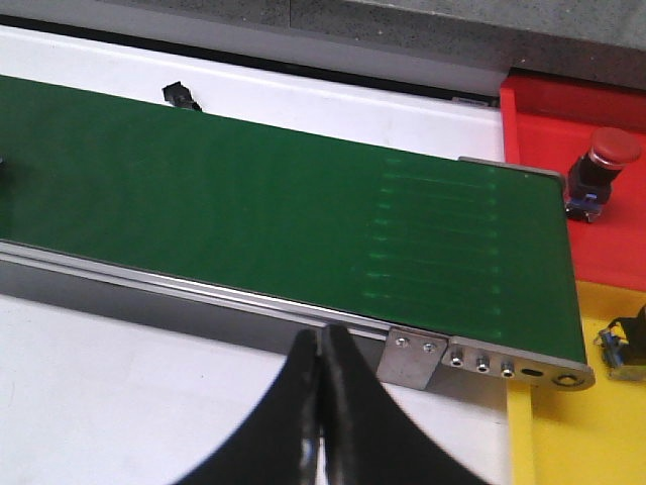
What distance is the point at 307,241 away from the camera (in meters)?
0.313

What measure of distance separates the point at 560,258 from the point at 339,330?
9.85 inches

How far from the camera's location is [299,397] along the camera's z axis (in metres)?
0.082

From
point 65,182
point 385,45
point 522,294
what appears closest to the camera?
point 522,294

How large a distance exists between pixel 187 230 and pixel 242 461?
260 millimetres

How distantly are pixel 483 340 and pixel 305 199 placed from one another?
0.142 m

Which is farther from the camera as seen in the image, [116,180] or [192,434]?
[116,180]

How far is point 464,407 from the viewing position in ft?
1.051

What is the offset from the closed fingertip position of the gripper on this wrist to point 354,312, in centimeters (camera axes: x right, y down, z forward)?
(1.7, 1.5, 16.6)

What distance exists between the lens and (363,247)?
12.29 inches

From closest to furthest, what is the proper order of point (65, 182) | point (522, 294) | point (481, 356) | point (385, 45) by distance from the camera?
point (481, 356) → point (522, 294) → point (65, 182) → point (385, 45)

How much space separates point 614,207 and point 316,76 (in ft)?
1.043

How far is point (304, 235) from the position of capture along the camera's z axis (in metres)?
0.315

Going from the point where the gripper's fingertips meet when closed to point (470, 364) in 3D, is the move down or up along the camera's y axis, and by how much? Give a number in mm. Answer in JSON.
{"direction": "down", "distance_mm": 43}

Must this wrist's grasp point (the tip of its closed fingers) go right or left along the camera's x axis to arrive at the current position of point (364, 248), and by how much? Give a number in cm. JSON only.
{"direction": "right", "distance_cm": 2.5}

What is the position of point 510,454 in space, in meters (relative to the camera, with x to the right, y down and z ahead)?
(0.115, 0.135, 0.303)

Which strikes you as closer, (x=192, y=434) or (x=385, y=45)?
(x=192, y=434)

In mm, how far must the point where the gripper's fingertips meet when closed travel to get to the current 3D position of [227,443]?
49

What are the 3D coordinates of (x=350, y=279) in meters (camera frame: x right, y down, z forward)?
(0.018, 0.029, 0.296)

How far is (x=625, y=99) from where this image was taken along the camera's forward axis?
0.477 m

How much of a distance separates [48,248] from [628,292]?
1.249 ft

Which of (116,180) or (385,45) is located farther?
(385,45)

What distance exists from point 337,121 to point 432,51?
0.365ft

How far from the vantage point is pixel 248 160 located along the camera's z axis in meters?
0.356

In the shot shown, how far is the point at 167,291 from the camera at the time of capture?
0.300 metres

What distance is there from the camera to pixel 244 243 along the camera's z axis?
1.014 feet

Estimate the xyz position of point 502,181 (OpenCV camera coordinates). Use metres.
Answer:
(0.130, -0.035, 0.355)
